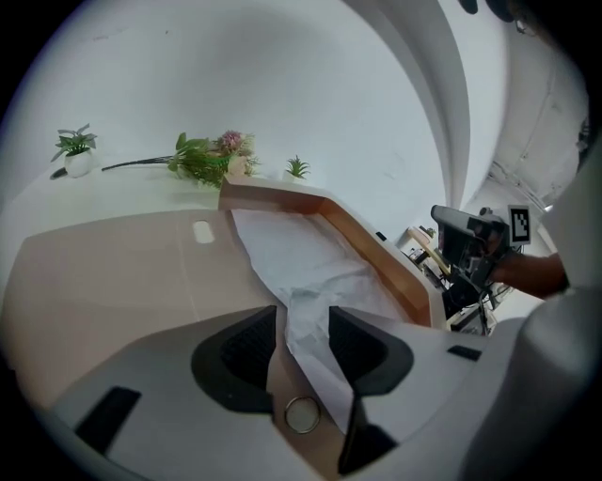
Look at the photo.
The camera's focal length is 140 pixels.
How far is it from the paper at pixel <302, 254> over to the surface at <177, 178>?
0.258 m
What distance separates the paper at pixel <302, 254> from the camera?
0.186 m
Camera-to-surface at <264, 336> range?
0.091 m
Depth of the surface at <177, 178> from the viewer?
0.190 m
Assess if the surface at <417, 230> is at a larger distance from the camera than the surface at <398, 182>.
Yes
